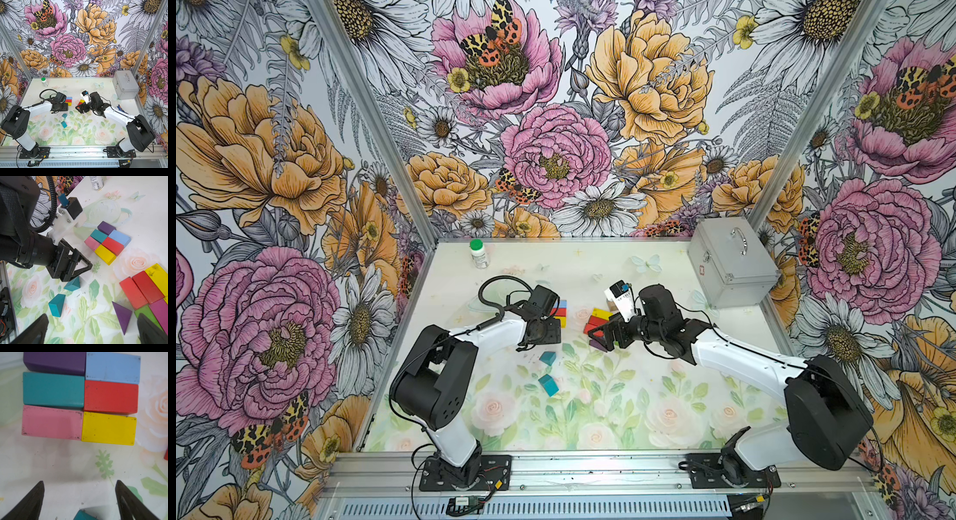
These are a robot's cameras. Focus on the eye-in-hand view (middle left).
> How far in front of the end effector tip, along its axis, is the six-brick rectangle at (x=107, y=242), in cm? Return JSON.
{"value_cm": 21.4}
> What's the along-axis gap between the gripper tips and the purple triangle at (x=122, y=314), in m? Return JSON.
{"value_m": 0.058}
